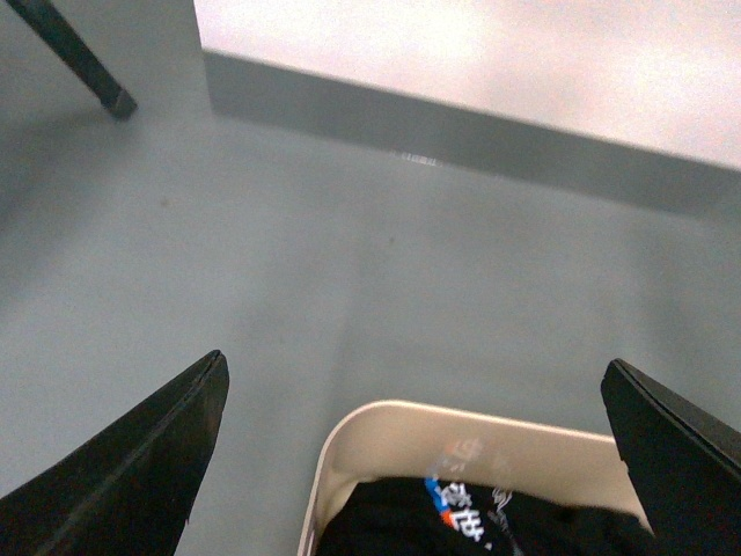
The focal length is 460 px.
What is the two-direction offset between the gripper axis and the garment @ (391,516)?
Right by 11 mm and down by 331 mm.
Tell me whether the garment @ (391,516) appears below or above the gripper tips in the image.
Below.
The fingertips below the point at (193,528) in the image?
No.
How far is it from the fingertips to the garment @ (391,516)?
Approx. 378 mm.
